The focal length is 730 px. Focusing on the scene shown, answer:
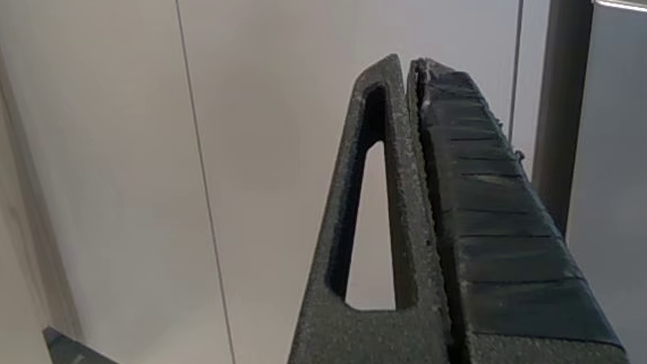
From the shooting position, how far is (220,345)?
88.0cm

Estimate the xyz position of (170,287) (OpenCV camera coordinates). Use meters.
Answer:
(-0.178, 0.121, 0.874)

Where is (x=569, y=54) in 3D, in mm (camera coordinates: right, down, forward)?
(167, -86, 486)

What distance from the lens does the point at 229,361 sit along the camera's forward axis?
34.83 inches

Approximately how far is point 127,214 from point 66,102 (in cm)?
14.2

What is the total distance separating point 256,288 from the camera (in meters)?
0.780

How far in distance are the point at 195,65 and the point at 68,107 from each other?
0.212 m

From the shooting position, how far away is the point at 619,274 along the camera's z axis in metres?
0.427

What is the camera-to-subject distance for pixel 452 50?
51.2 cm

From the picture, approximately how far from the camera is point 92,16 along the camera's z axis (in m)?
0.699

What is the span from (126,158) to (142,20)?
0.177m

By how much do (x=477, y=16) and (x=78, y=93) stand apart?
462mm

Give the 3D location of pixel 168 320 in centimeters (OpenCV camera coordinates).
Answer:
(-18.7, 16.5, 91.1)

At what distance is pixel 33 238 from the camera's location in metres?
0.985

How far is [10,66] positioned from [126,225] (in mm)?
219

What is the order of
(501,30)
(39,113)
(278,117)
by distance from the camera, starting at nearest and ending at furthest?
(501,30), (278,117), (39,113)

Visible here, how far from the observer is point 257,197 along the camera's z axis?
70.4 cm

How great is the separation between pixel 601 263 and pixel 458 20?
0.615ft

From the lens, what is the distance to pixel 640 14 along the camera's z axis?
35.5 cm

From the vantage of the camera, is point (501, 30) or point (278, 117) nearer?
point (501, 30)

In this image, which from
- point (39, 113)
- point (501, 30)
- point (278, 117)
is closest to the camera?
point (501, 30)

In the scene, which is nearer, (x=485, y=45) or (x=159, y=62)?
(x=485, y=45)

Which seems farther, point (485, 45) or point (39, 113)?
point (39, 113)
